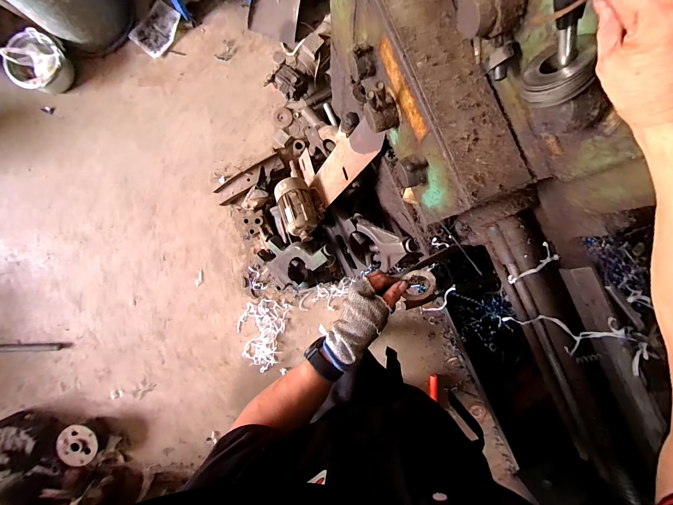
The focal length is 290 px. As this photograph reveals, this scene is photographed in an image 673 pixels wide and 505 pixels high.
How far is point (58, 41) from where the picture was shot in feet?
4.561

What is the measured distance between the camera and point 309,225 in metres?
1.155

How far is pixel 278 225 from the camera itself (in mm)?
1286

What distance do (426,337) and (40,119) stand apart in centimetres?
227.7

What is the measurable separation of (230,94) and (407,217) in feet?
3.674

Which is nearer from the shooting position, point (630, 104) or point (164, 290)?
point (630, 104)

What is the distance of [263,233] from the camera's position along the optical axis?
131.4cm

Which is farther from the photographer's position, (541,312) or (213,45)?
(213,45)

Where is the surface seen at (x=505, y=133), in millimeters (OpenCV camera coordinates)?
(300, -211, 522)

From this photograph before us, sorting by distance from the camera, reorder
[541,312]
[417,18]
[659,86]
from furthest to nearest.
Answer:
[541,312], [417,18], [659,86]

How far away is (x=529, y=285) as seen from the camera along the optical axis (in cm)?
65.0

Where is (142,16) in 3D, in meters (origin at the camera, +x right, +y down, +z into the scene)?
(-0.949, -1.151, 1.437)

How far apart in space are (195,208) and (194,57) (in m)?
0.738

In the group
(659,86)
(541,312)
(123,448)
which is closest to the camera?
(659,86)

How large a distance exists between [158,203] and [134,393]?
0.899 m

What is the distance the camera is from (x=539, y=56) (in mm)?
372

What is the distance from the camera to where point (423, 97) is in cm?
55.2

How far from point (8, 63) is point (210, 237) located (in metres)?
1.139

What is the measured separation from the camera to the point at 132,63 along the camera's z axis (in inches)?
57.10

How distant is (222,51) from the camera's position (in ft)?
4.673

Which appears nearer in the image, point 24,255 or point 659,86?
point 659,86

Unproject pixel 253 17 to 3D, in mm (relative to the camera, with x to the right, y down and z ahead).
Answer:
(-407, -1146, 1434)

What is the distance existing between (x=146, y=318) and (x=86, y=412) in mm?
450
